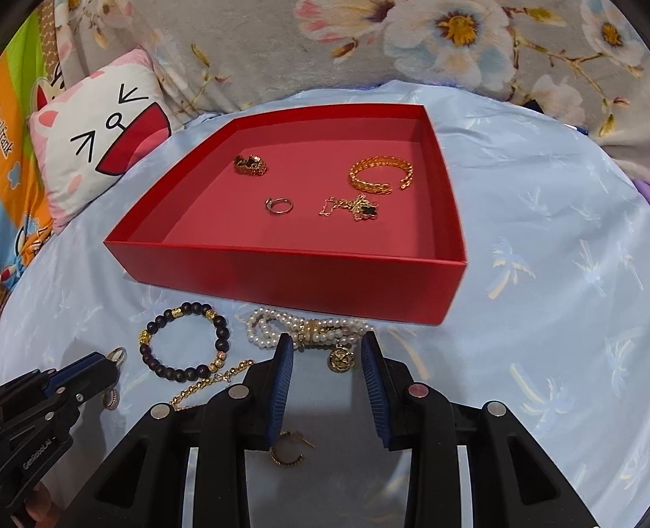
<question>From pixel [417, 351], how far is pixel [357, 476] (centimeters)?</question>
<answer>6.9 centimeters</answer>
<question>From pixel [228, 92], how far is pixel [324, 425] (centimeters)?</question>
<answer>59.9 centimeters</answer>
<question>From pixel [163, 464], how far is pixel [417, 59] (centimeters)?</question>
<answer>52.5 centimeters</answer>
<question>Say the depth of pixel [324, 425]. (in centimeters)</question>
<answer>10.6 centimeters</answer>
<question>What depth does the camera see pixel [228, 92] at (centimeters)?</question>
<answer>45.2 centimeters</answer>
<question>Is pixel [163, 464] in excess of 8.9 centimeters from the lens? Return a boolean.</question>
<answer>false</answer>
